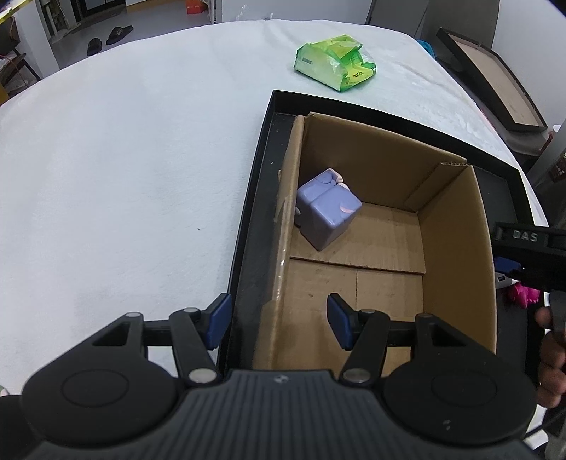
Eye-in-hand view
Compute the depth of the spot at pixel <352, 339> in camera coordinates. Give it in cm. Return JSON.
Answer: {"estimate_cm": 9.7}
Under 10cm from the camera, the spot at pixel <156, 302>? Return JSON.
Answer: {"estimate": false}
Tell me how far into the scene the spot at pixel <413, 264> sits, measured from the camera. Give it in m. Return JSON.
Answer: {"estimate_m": 0.230}
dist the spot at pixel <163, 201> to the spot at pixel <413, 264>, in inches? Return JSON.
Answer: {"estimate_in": 9.9}
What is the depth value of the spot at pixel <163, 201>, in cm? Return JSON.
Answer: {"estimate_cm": 24.6}
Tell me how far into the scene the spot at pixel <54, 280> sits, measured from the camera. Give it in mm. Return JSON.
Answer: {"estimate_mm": 200}
